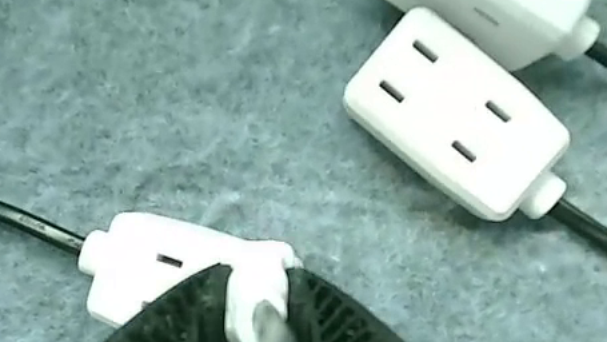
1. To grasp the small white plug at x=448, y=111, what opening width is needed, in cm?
3.1 cm wide.
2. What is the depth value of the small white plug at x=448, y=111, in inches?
Its depth is about 5.5 in.
